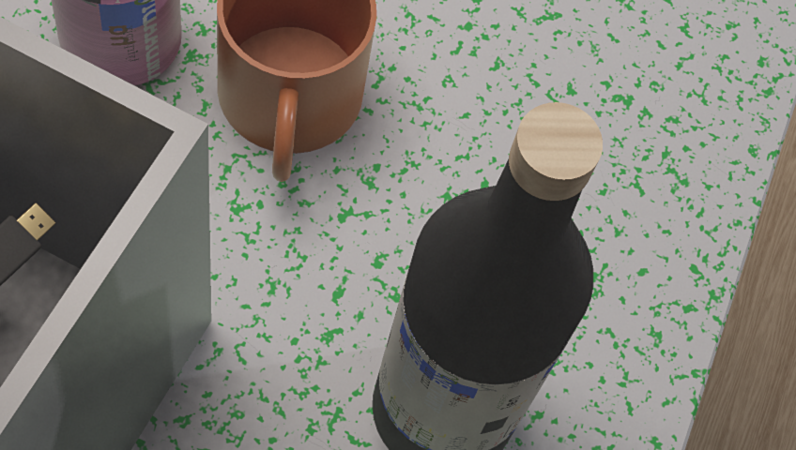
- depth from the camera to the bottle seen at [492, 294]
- I'd estimate 0.589 m.
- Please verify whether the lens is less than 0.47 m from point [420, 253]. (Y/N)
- N
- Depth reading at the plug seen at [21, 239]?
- The depth is 0.645 m.
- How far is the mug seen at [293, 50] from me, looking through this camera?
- Close to 0.869 m.
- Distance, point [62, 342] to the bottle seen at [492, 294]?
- I'd say 0.164 m.
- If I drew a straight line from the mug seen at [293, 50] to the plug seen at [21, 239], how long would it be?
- Looks like 0.268 m.
